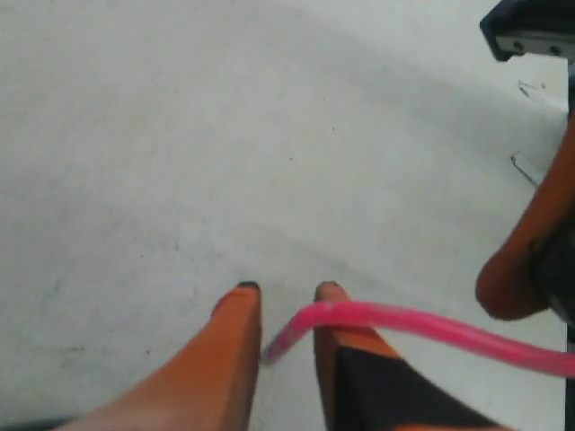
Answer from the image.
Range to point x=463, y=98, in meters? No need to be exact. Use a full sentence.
Point x=463, y=98 sits 0.40 meters from the camera.
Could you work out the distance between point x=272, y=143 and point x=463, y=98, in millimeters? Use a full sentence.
The direct distance between point x=272, y=143 and point x=463, y=98 works out to 196 millimeters.
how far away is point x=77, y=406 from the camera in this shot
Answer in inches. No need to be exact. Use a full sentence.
From where the picture was taken, point x=77, y=406 is about 8 inches away.
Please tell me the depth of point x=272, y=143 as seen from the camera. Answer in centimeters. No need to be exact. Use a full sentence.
The z-distance from the camera to point x=272, y=143 is 32 centimeters.
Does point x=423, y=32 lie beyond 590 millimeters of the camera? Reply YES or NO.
NO
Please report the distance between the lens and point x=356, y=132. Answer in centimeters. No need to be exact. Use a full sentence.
Point x=356, y=132 is at a depth of 35 centimeters.
